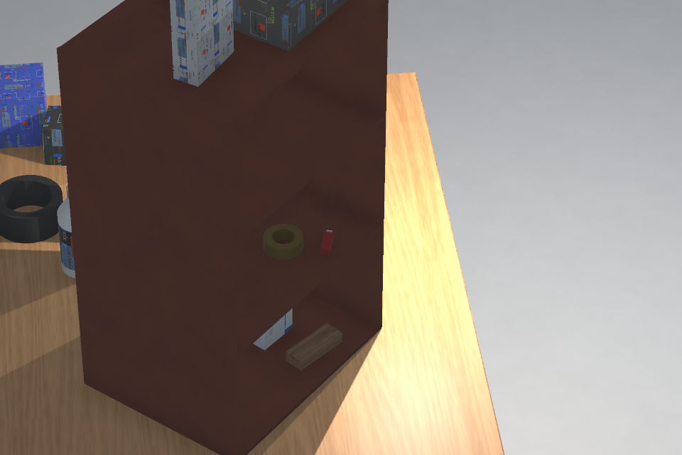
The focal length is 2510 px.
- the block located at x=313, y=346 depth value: 357cm.
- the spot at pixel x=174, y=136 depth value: 313cm.
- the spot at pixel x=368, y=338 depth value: 362cm.
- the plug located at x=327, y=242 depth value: 347cm.
